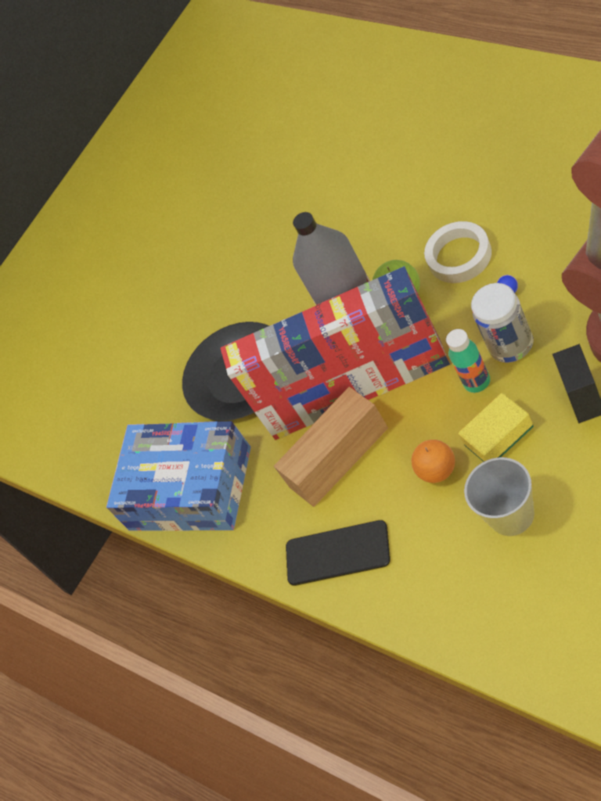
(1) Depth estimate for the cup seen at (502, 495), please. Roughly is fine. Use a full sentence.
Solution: From the lens, the cup seen at (502, 495) is about 2.0 m away.
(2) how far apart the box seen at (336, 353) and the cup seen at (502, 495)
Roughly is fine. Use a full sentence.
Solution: Going straight from the box seen at (336, 353) to the cup seen at (502, 495) covers 0.3 m.
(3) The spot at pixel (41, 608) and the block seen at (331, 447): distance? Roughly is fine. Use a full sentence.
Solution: The spot at pixel (41, 608) and the block seen at (331, 447) are 0.5 m apart.
